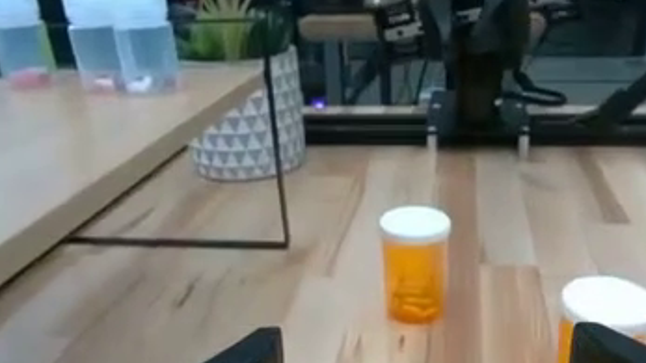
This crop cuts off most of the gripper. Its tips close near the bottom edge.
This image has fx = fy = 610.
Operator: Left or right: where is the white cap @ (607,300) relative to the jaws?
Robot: right
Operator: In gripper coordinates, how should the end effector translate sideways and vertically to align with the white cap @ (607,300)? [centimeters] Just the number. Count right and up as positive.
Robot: [10.5, -6.8]
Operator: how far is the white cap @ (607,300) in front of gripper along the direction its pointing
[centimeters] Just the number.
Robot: 17.0
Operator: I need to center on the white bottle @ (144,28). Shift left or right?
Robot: left
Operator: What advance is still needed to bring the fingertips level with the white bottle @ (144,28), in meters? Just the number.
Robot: 0.283
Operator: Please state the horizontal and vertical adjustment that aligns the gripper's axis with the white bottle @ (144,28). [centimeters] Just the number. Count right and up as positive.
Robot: [-14.6, 5.7]
